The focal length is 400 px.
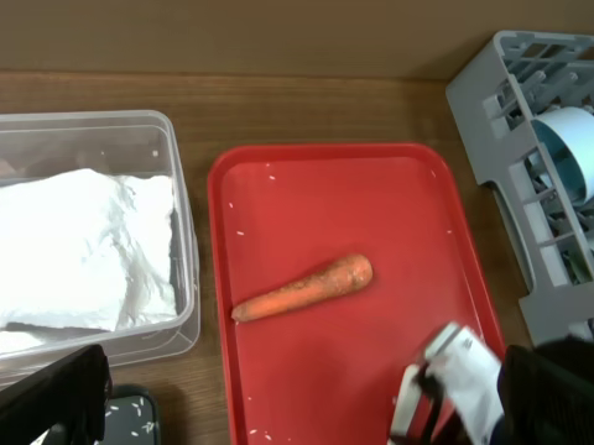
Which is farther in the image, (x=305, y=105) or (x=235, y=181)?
(x=305, y=105)

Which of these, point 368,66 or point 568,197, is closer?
point 568,197

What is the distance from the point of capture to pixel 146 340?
0.368 m

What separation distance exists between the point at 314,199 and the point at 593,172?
0.296 m

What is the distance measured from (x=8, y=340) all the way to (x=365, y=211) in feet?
1.202

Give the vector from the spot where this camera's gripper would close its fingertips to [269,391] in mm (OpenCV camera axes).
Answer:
(-28, 125, 282)

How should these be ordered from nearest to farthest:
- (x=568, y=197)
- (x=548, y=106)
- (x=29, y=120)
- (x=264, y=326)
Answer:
(x=29, y=120) < (x=264, y=326) < (x=568, y=197) < (x=548, y=106)

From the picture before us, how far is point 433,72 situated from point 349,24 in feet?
0.551

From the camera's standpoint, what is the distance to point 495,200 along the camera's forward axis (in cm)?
51.6

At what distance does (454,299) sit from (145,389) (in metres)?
0.333

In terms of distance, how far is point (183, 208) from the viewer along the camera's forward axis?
326mm

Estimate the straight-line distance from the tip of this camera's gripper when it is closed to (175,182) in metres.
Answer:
0.265

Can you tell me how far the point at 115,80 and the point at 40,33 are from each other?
82mm

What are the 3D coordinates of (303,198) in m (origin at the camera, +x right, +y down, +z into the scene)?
(0.008, -0.027, 0.459)

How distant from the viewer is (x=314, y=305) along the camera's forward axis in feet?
1.364

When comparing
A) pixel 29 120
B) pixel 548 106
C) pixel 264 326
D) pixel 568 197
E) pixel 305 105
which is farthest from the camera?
pixel 548 106

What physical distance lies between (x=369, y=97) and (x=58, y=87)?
37.4cm

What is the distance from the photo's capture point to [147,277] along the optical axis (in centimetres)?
36.3

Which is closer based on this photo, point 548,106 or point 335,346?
point 335,346

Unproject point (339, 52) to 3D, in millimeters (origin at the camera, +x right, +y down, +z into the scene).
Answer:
(53, -210, 492)

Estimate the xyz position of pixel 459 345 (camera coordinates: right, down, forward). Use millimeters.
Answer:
(124, 94, 300)

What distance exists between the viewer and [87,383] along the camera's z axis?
0.087m

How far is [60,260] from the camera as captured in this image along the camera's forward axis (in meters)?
0.332

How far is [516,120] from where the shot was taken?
0.465 m

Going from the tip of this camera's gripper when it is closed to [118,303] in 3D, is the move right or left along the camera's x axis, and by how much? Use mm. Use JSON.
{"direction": "left", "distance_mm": 146}

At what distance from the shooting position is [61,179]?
1.163ft

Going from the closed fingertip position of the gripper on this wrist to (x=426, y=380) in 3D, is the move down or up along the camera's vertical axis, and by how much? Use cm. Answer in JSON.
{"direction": "down", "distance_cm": 8.5}
